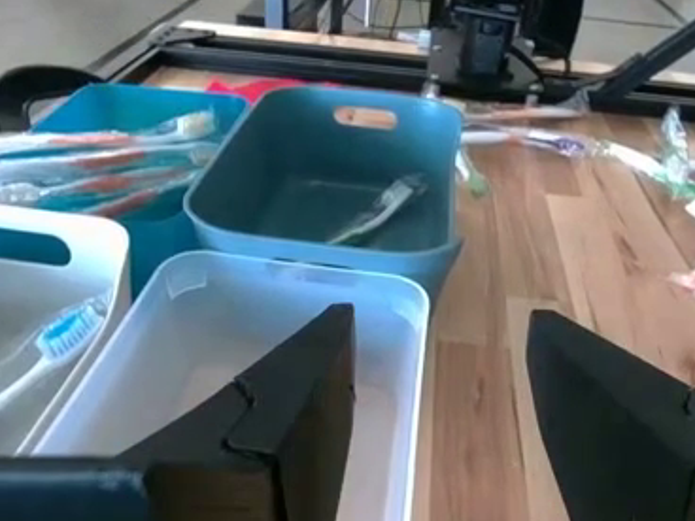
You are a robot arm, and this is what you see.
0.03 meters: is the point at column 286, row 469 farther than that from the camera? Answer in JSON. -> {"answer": true}
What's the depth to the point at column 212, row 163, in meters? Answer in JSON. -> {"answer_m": 0.347}
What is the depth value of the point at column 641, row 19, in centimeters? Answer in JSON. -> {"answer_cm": 407.2}
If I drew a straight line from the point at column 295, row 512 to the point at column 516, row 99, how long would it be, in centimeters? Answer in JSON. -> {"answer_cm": 64.6}
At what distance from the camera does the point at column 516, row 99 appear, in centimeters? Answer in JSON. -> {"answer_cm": 64.9}
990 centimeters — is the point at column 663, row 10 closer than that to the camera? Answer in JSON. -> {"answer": true}
